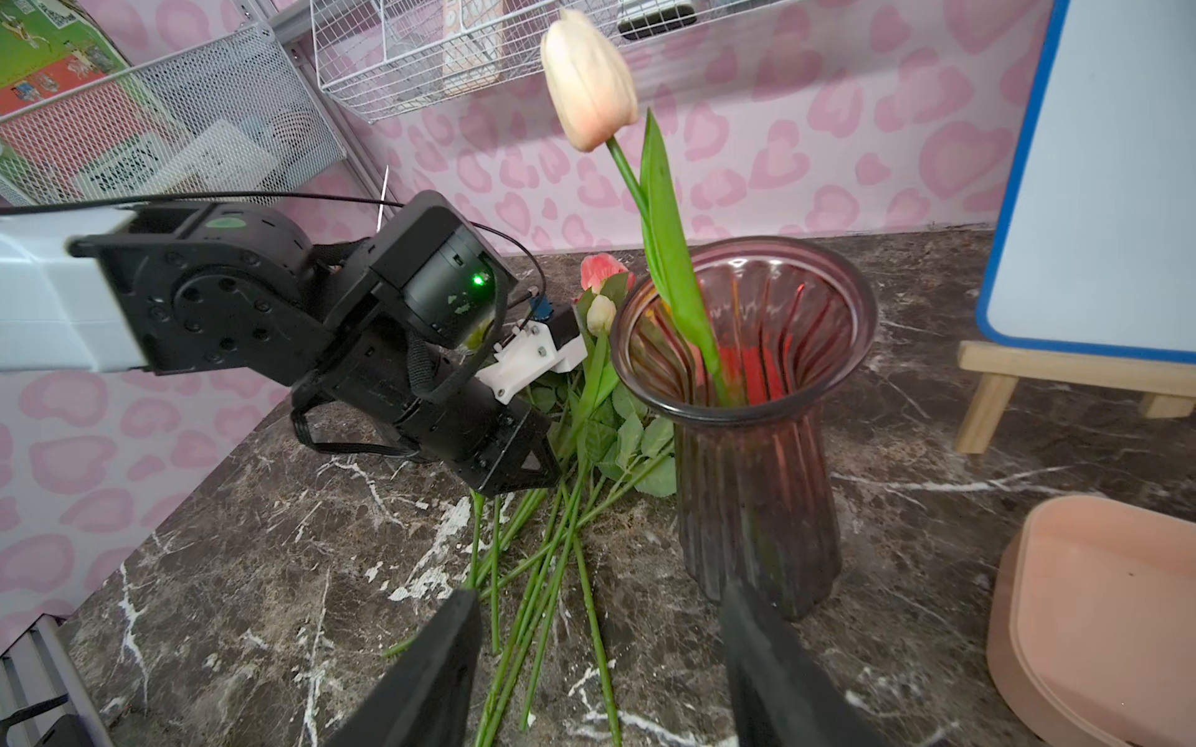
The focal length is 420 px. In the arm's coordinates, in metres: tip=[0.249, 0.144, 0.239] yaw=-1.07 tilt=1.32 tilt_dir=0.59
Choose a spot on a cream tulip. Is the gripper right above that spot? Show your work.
Cream tulip: pixel (587, 79)
Where the gripper would land: below the picture
Offset right in the picture ≈ 0.019 m
Offset up in the picture ≈ 0.146 m
Picture right, in the arm's axes = (cos(yaw), sin(yaw)) = (cos(-1.07), sin(-1.07)) = (0.480, -0.877)
Picture up, in the arm's axes = (-sin(yaw), cos(yaw)) = (0.877, 0.480)
Move = offset right · picture right + offset up · picture up = 0.019 · (0.480, -0.877) + 0.146 · (0.877, 0.480) = (0.137, 0.053) m
Target = tip + move = (0.249, 0.144) + (0.137, 0.053) = (0.386, 0.197) m
Length of the move = √(0.137² + 0.053²) = 0.147 m
Lined up (within 0.02 m)? 0.147 ≥ 0.02, so no
